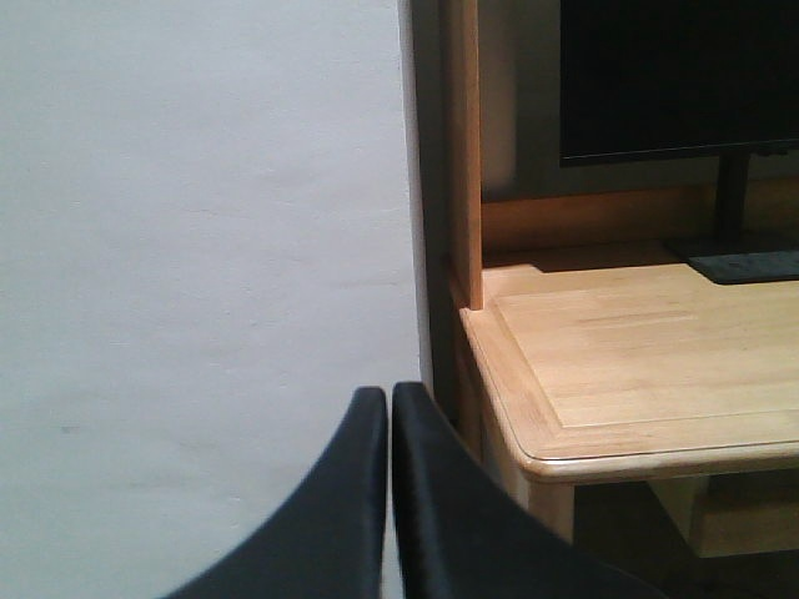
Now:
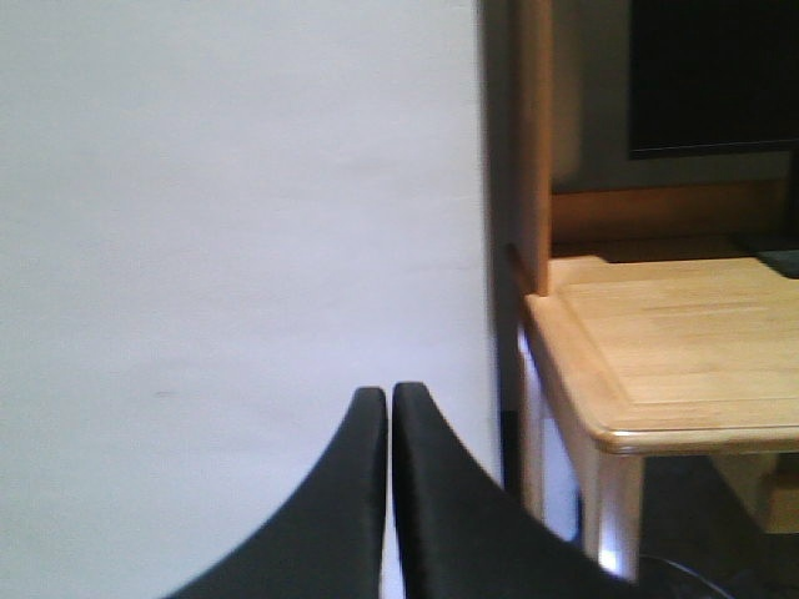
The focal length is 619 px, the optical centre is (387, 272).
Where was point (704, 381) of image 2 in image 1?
[635, 399]
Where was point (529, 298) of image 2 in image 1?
[463, 313]
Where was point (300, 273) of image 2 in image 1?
[220, 293]
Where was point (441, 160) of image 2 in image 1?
[366, 170]
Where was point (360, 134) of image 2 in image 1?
[279, 143]
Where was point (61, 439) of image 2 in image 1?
out of view
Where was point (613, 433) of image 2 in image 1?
[542, 462]
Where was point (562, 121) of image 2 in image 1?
[494, 127]
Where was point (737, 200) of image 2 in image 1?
[668, 205]
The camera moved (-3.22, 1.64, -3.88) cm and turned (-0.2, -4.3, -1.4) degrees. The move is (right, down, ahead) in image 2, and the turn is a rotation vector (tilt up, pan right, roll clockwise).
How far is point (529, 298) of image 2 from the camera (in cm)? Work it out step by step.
Same point in image 1: (463, 313)
Lens distortion: small
Corrected for the turn = (463, 313) rotated by (0.2, 4.3, 1.4) degrees = (510, 314)
Shift in x = 510 − 529 = -19 px
Pixels from centre = 510 − 387 = 123 px
Depth = (focal length × move right − pixels from centre × move ahead) ÷ shift = (619 × (-3.22) − 123 × (-3.88)) ÷ (-19) = (-1993.18 − (-477.24)) ÷ (-19) = -1515.94 ÷ (-19) = 79.8 cm
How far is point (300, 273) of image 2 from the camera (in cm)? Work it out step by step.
Same point in image 1: (220, 293)
Lens distortion: small
Corrected for the turn = (220, 293) rotated by (0.2, 4.3, 1.4) degrees = (269, 287)
Shift in x = 269 − 300 = -31 px
Pixels from centre = 269 − 387 = -118 px
Depth = (focal length × move right − pixels from centre × move ahead) ÷ shift = (619 × (-3.22) − (-118) × (-3.88)) ÷ (-31) = (-1993.18 − 457.84) ÷ (-31) = -2451.02 ÷ (-31) = 79.1 cm
